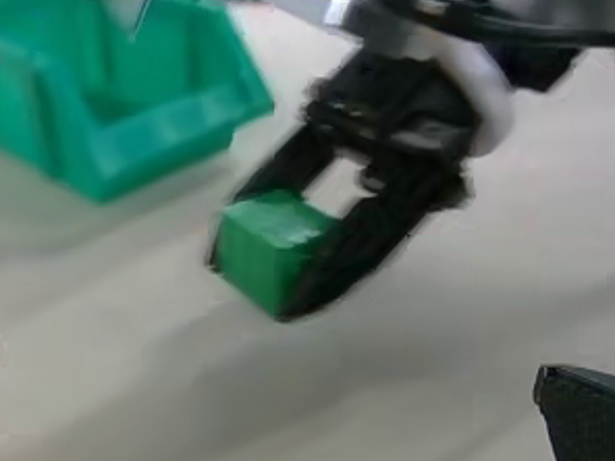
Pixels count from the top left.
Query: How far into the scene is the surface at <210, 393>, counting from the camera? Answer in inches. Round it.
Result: 12 inches
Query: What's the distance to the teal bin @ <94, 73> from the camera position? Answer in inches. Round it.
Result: 22 inches
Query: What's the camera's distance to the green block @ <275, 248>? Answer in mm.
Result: 306 millimeters
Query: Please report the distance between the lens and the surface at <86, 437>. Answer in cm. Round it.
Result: 28 centimeters
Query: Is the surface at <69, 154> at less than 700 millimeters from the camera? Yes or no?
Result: yes
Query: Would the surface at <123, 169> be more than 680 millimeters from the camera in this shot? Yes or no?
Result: no
